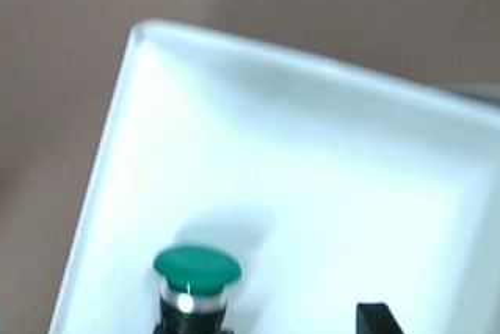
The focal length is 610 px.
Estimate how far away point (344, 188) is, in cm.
29.1
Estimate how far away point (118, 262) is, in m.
0.285
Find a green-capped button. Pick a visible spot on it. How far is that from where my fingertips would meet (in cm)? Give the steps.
Where the fingertips would meet: pixel (176, 315), depth ≈ 16.4 cm
Green-capped button: pixel (193, 268), depth ≈ 25.7 cm
Ahead = object depth − fingertip depth = 25.7 − 16.4 = 9.3 cm
Right of the fingertips ≈ 0.1 cm
Down from the fingertips ≈ 1.4 cm
Distance = √(ahead² + right² + down²) = √(9.3² + 0.1² + 1.4²) = 9.4 cm
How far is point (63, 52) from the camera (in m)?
0.359
